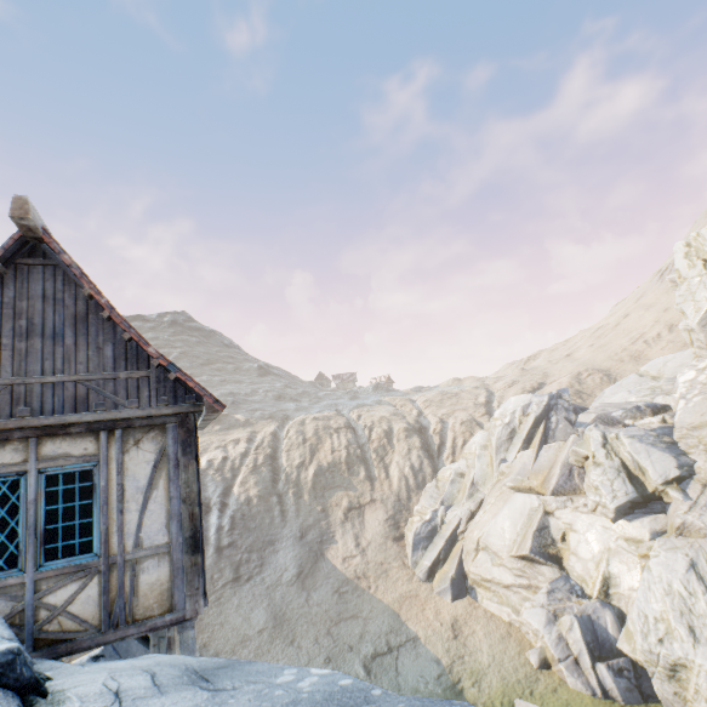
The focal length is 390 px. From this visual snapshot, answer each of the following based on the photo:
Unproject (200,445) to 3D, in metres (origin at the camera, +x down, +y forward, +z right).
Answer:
(10.80, 44.29, -17.79)

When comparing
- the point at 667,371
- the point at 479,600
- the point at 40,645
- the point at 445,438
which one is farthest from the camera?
the point at 445,438

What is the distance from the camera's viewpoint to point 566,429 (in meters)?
27.0

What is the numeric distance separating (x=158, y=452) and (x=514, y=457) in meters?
27.4

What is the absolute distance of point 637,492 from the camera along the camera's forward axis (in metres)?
20.2

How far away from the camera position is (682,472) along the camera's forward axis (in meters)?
19.7

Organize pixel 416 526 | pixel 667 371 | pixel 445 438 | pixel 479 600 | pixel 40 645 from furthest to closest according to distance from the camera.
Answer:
pixel 445 438, pixel 667 371, pixel 416 526, pixel 479 600, pixel 40 645

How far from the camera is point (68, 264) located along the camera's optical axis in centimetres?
559

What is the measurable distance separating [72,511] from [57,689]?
2.10 metres

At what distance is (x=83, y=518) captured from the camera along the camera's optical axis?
17.6 ft

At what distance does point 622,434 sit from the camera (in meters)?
22.7

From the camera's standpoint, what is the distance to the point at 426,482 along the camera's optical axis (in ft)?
114

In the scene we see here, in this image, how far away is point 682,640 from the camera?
14.5 m

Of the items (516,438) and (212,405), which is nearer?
(212,405)

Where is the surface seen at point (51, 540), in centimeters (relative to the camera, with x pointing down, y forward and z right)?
(259, 517, -417)

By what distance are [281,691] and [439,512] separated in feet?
91.6

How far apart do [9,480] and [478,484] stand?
29.7m

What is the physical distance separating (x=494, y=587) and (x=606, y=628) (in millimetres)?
5900

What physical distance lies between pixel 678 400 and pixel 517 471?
1024 cm

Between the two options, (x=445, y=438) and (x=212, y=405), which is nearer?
(x=212, y=405)

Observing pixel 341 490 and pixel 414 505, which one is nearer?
pixel 414 505

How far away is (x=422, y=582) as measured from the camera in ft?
79.4

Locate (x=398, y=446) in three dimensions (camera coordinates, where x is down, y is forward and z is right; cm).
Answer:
(988, 4073, 463)
